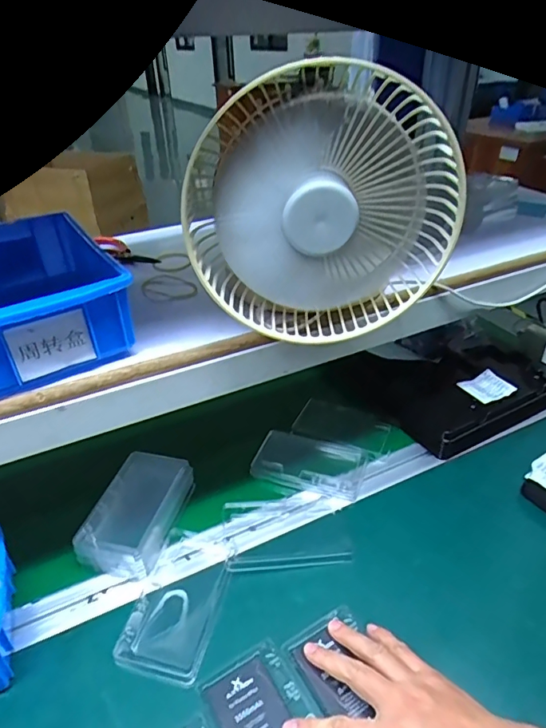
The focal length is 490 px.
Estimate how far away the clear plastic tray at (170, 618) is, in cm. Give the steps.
Endpoints: (220, 563), (176, 686)
True size ≈ 12.3 cm
Apparent size = sqrt((220 - 176)^2 + (686 - 563)^2) = 131 px
Distance = focal length * true size / apparent size = 490 * 12.3 / 131 = 46.0 cm
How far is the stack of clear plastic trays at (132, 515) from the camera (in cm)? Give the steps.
Endpoints: (161, 455), (103, 573)
True size ≈ 14.1 cm
Apparent size = sqrt((161 - 103)^2 + (573 - 455)^2) = 131 px
Distance = focal length * true size / apparent size = 490 * 14.1 / 131 = 52.7 cm
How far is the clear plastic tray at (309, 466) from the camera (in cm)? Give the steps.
Endpoints: (256, 454), (361, 478)
True size ≈ 13.3 cm
Apparent size = sqrt((361 - 256)^2 + (478 - 454)^2) = 108 px
Distance = focal length * true size / apparent size = 490 * 13.3 / 108 = 60.3 cm
